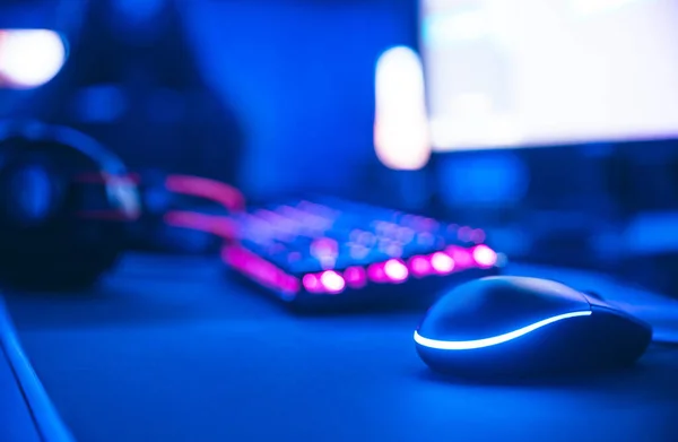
is the spot at pixel column 374, row 287 nearer to camera compared to the computer mouse No.
Quick one: depth of the spot at pixel column 542, row 327? Tell me briefly. 60.8 cm.
Is the spot at pixel column 426, row 270 more than 120 cm from where the picture was taken? No.
How far does the spot at pixel column 374, row 287 sit from the computer mouse @ column 526, row 330? Answer in a sentence. They're about 17.5 cm apart.
What distance separates the spot at pixel column 592, row 68 from the camera? Tell me briefly. Maybe 87.6 cm.
Based on this photo, what's the distance between the spot at pixel column 426, row 270 and the spot at pixel column 542, row 327? Tell me briefly. Best guess: 17.5 cm.
